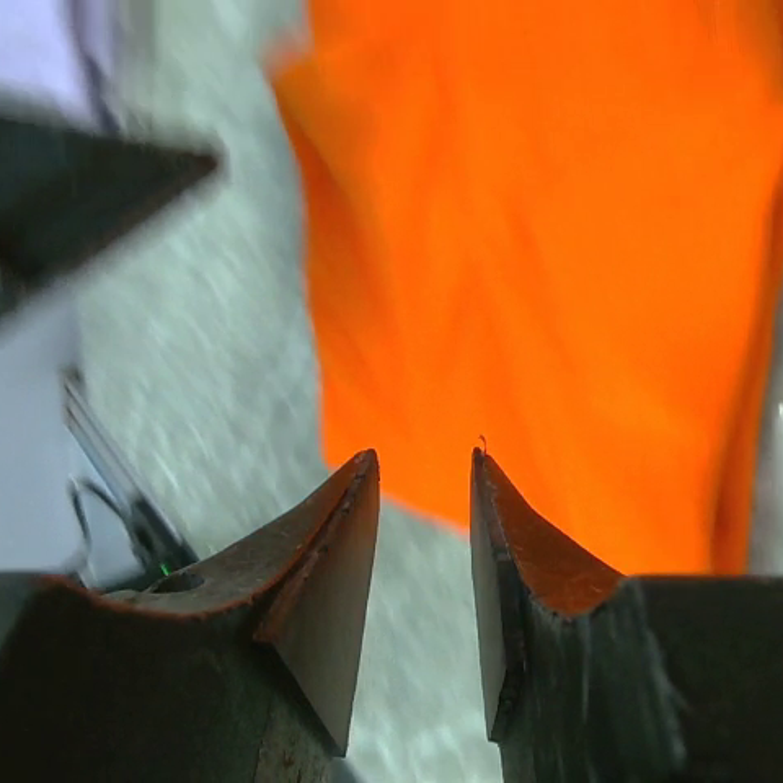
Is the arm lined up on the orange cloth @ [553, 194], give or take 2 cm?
no
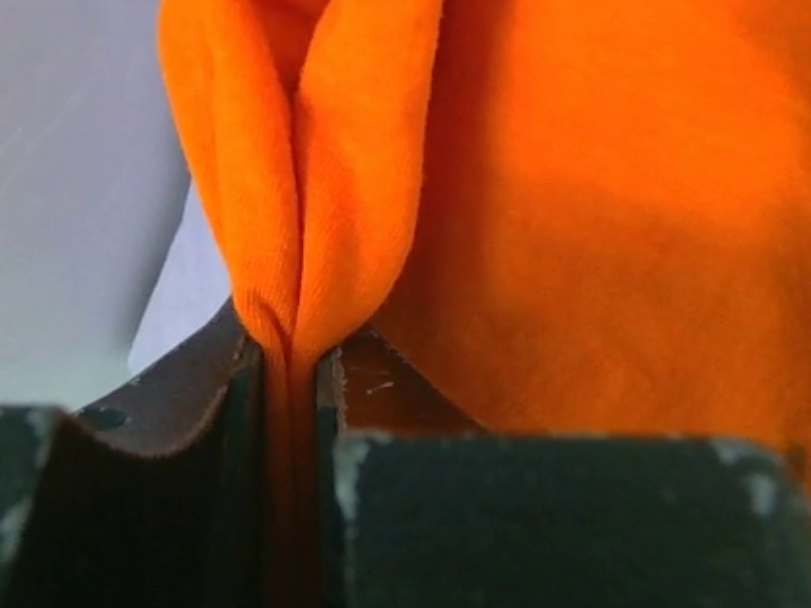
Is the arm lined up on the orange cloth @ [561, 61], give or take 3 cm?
no
